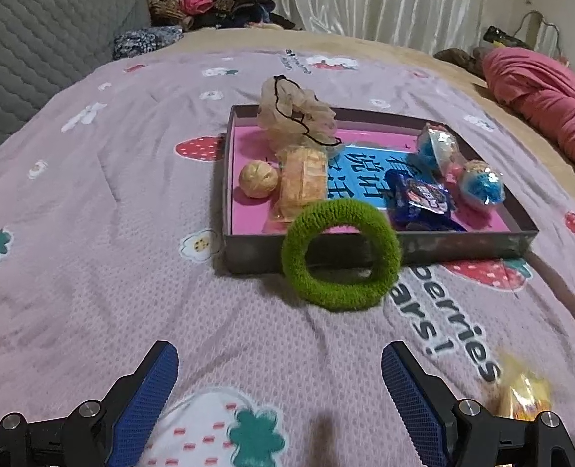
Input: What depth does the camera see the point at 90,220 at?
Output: ~0.228 meters
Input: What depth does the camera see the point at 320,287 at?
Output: ~0.192 meters
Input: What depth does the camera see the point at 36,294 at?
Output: ~0.165 meters
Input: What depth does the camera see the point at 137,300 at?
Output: ~0.178 meters
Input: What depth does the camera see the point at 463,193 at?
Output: ~0.276 meters
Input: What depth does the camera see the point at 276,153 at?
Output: ~0.322 meters
